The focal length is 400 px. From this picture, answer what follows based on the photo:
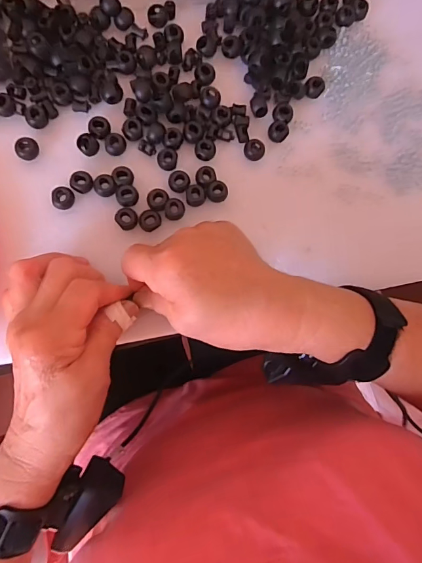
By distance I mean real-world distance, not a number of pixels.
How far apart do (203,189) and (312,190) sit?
0.098 meters

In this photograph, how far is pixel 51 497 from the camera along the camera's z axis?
0.269 meters

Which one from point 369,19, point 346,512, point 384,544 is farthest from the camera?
point 369,19

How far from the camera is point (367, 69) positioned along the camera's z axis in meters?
0.360

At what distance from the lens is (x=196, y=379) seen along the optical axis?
49.4 centimetres

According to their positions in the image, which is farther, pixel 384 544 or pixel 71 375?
pixel 71 375

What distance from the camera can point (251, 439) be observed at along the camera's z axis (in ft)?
1.039

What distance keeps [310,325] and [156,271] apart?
0.101 meters

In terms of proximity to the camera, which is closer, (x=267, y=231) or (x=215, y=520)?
(x=215, y=520)

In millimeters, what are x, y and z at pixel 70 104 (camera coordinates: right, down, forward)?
(-116, -146, 331)

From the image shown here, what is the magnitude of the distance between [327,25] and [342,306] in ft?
0.870

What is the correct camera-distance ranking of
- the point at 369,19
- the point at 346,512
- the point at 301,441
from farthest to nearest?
the point at 369,19
the point at 301,441
the point at 346,512

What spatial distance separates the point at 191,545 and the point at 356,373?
0.150 m

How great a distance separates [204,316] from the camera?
24.3cm

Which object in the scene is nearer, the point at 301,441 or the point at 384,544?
the point at 384,544

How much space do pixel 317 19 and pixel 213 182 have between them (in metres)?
0.183

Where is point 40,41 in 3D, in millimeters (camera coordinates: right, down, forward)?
(-137, -193, 322)

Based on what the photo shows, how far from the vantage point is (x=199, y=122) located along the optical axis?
1.113ft

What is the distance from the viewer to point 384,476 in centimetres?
24.4

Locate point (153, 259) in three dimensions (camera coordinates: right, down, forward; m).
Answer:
(-0.036, -0.014, 0.250)

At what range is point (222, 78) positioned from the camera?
35.0 cm

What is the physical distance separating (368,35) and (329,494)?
0.384m

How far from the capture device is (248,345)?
25.0 cm
